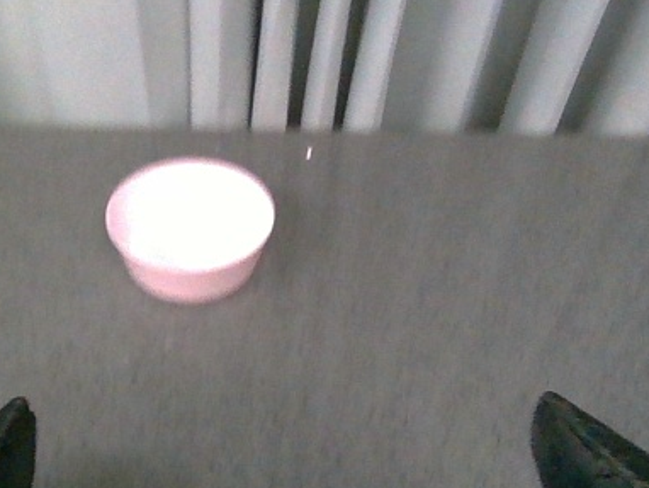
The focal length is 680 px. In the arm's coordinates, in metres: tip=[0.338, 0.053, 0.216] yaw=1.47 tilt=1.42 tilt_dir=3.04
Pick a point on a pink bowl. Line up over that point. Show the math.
Pink bowl: at (189, 221)
Where the gripper would land: below the picture
Error right in the picture ≈ -0.040 m
Error up in the picture ≈ 0.369 m
Picture right, in the arm's axes = (cos(yaw), sin(yaw)) = (cos(1.47), sin(1.47)) = (0.101, 0.995)
Picture up, in the arm's axes = (-sin(yaw), cos(yaw)) = (-0.995, 0.101)
Move = error right × picture right + error up × picture up = -0.040 × (0.101, 0.995) + 0.369 × (-0.995, 0.101) = (-0.371, -0.003) m
Target = tip + move = (0.338, 0.053) + (-0.371, -0.003) = (-0.033, 0.050) m
Distance to move = √((-0.371)² + (-0.003)²) = 0.371 m
Lined up before the move (within 0.02 m)? 0.371 ≥ 0.02, so no
